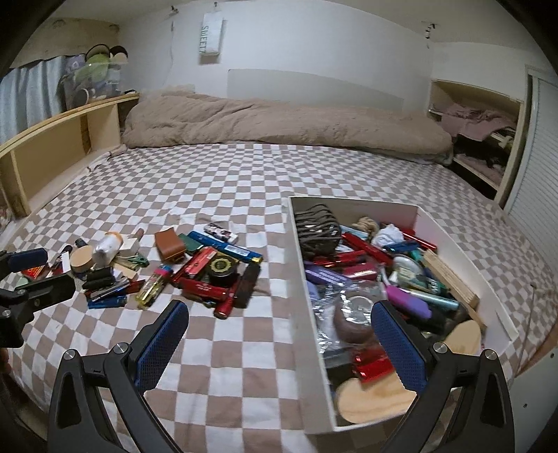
Which sits further from the lens, the spot at pixel (348, 307) or the spot at pixel (418, 130)?
Answer: the spot at pixel (418, 130)
Does the rumpled beige duvet at (279, 122) lie farther from the camera than the white box at (299, 279)?
Answer: yes
Relative to the camera, is the long blue pen box at (226, 245) nearer than the spot at pixel (250, 374)?
Answer: no
Which of these is closer to the viewer: the spot at pixel (272, 357) or the spot at pixel (385, 379)?
Answer: the spot at pixel (385, 379)
